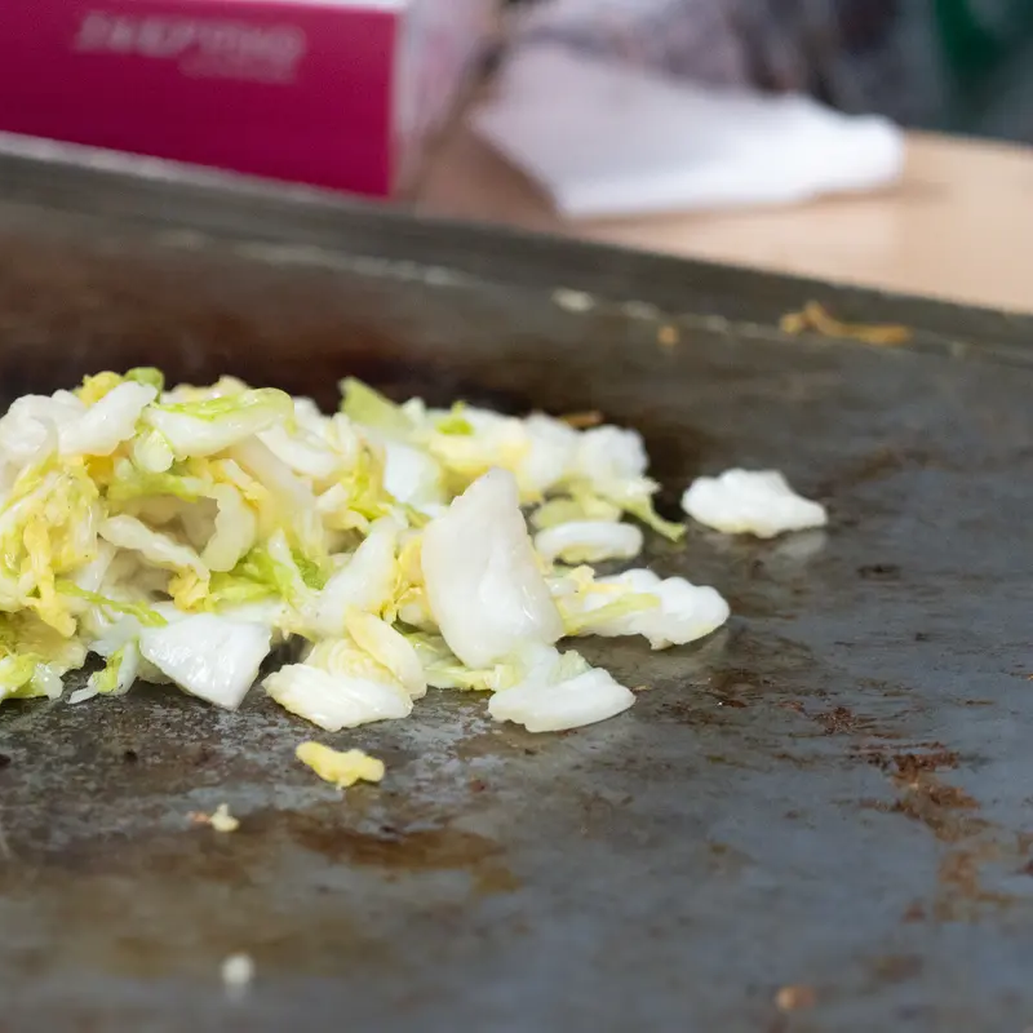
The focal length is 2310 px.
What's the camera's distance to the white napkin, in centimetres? 87.6 centimeters
